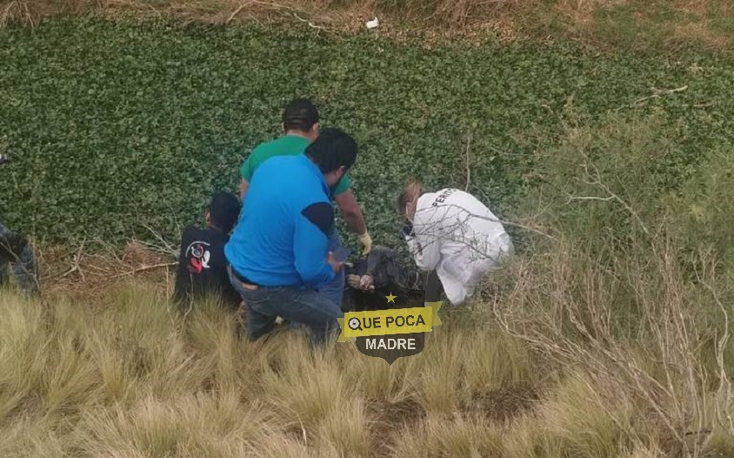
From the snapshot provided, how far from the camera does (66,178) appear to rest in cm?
782

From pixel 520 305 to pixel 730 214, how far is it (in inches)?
64.8

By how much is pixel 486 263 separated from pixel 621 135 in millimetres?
1636

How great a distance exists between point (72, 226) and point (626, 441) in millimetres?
5481

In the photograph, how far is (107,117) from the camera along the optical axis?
902 cm

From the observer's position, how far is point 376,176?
760cm

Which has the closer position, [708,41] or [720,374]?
[720,374]

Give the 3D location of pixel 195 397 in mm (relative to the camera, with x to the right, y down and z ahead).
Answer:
(-872, 854, 3977)

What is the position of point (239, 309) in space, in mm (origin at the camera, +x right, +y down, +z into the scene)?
(-850, 537, 5230)

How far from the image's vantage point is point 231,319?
16.5ft

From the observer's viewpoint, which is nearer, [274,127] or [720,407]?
[720,407]

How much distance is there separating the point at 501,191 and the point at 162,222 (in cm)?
314

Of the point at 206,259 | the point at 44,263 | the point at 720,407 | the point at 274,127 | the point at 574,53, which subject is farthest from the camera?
the point at 574,53

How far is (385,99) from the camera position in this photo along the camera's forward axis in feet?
30.5

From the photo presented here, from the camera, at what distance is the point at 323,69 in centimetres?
1005

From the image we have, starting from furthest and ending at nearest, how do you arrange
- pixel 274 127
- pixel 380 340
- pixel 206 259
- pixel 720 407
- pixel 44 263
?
pixel 274 127 > pixel 44 263 > pixel 206 259 > pixel 380 340 > pixel 720 407

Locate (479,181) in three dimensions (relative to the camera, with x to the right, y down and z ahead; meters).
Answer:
(1.08, -0.45, 7.50)

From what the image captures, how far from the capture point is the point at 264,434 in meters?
3.62

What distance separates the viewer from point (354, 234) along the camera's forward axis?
6797mm

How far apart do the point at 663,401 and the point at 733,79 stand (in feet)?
24.7

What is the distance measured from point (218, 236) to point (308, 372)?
1.34 meters

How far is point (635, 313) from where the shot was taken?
449 centimetres

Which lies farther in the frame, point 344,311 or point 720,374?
point 344,311
